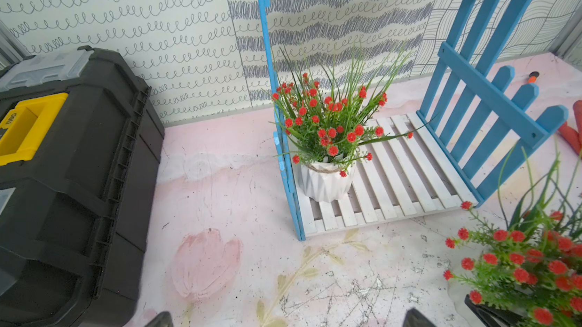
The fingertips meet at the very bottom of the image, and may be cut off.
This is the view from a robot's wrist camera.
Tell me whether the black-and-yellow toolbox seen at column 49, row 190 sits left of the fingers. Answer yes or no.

yes

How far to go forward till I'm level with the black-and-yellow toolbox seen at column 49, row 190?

6.1 inches

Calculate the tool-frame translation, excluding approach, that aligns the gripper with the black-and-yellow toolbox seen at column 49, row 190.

left: 9.8 inches, then down: 0.8 inches

